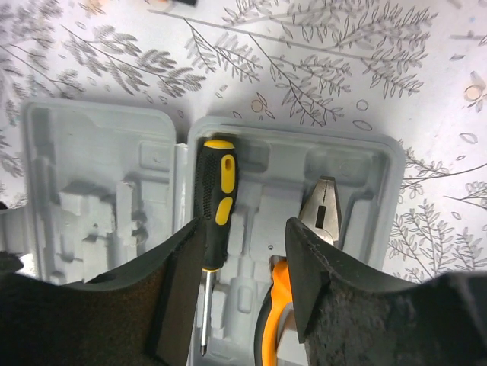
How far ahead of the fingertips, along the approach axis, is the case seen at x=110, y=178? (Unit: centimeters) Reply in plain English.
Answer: Measured along the approach axis, the fingertips are short of the case seen at x=110, y=178 by 6.7 centimeters.
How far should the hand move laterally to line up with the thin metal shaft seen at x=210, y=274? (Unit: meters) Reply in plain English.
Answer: The off-center distance of the thin metal shaft seen at x=210, y=274 from the gripper centerline is 0.024 meters left.
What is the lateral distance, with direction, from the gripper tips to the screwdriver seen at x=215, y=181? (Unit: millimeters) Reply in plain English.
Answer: The arm's lateral step to align the jaws with the screwdriver seen at x=215, y=181 is 17 millimeters left.
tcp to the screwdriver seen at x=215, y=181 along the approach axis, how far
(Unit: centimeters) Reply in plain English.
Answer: Only counting the approach direction, the screwdriver seen at x=215, y=181 is forward of the fingertip plane by 3.2 centimeters.
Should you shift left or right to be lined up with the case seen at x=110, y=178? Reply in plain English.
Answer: From the hand's current position, the case seen at x=110, y=178 is to the left.
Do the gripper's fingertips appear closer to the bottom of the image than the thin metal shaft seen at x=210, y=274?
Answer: No.
